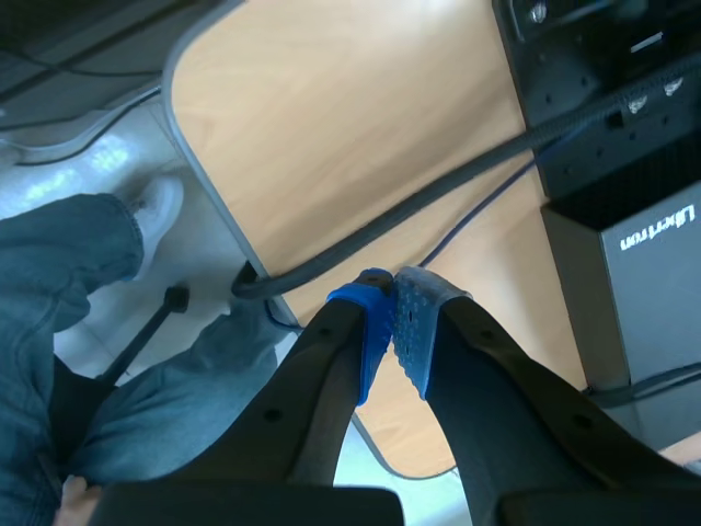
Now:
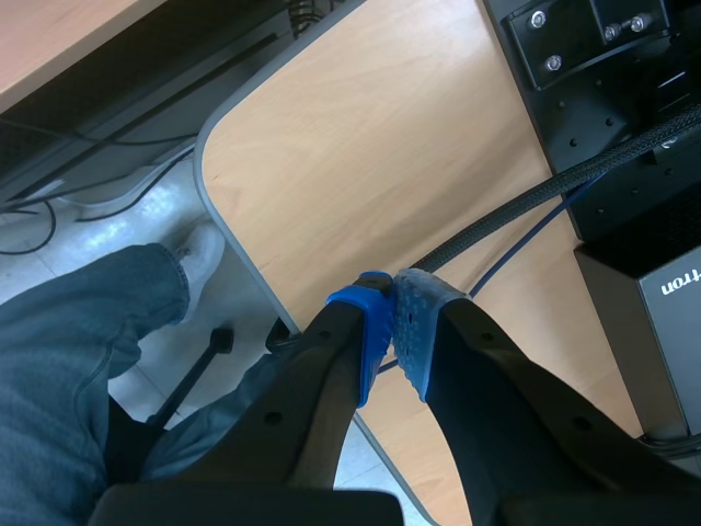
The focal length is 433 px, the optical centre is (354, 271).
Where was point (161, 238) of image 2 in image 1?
[113, 189]
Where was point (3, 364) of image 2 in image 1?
out of view
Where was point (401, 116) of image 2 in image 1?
[384, 56]
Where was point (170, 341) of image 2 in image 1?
[120, 298]
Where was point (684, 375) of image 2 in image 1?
[631, 327]
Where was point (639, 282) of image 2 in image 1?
[601, 236]
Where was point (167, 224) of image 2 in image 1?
[120, 174]
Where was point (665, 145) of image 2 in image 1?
[632, 107]
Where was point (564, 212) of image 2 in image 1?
[534, 168]
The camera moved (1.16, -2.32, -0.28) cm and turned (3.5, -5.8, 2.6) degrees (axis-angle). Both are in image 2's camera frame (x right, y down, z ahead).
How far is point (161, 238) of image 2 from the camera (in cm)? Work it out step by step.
In image 1: (113, 189)
Lens distortion: small
Without the rotation = (113, 189) rotated by (-3.5, 5.8, -2.6) degrees = (167, 229)
Shift in y = 229 − 238 = -9 px, too small to triangulate
Estimated depth ≈ 103.0 cm
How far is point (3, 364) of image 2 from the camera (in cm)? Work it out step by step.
In image 1: out of view, so can't triangulate
Estimated depth ≈ 59.0 cm
